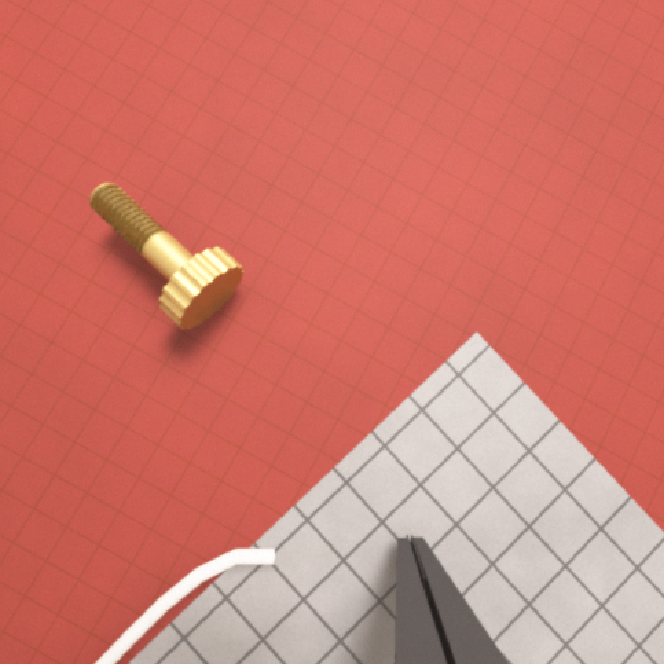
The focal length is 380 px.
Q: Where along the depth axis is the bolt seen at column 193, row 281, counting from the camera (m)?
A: 0.115 m
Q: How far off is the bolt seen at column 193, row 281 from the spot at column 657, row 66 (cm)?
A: 20.6 cm
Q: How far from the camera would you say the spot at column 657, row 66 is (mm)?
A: 163 mm
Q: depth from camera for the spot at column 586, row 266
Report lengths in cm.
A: 15.2 cm
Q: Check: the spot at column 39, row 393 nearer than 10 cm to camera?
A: No
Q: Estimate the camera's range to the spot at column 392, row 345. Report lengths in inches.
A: 5.7 in
